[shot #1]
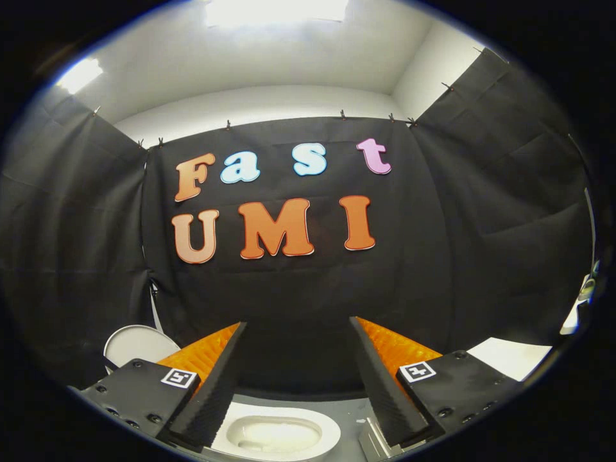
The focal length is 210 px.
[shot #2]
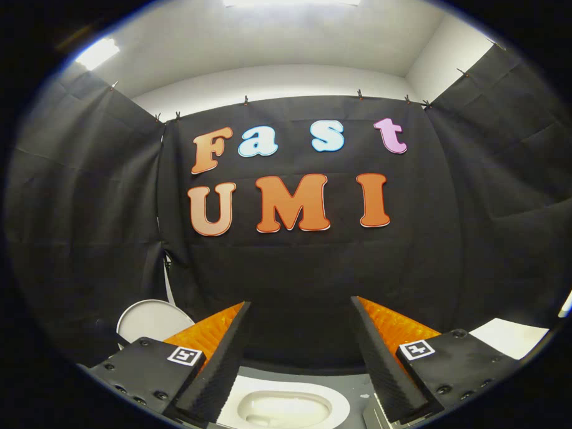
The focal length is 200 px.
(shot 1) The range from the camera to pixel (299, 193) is 104.7 cm.
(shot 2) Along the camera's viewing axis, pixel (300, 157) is 103.0 cm out.
